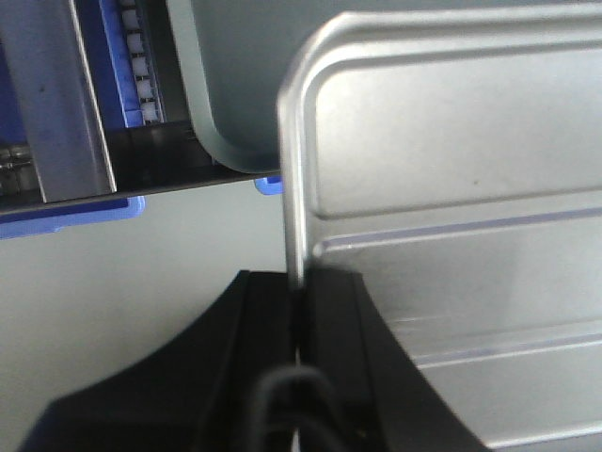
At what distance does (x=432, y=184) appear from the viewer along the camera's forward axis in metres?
0.13

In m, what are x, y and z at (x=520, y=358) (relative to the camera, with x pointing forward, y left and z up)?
(0.160, -0.078, -0.052)

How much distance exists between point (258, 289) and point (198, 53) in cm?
18.7

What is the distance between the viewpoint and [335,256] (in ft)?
0.42

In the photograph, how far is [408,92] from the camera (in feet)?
0.41

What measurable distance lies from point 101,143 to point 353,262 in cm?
18.1

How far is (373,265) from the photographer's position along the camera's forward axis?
13.5 cm

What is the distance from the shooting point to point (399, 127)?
0.13 m

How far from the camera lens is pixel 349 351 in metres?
0.08

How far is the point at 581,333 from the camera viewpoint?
0.533 feet

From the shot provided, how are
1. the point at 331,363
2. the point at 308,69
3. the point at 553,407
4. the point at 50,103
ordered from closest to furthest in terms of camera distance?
the point at 331,363 < the point at 308,69 < the point at 553,407 < the point at 50,103

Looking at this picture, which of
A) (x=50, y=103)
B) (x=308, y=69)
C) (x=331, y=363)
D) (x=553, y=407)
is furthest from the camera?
(x=50, y=103)

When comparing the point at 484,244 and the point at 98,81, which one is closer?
the point at 484,244

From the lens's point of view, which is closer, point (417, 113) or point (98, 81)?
point (417, 113)

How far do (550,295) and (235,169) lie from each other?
165 millimetres

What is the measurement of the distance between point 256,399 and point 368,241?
6.6cm

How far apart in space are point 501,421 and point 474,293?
56 mm

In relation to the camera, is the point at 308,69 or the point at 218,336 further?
the point at 308,69

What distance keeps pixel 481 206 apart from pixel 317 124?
0.183 feet

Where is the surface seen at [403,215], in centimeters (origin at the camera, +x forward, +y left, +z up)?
(13.4, -3.2, -0.3)

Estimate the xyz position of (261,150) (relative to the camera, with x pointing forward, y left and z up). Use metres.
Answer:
(0.271, 0.016, 0.032)

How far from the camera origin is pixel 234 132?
26.9 cm

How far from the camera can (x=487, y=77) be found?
5.01 inches
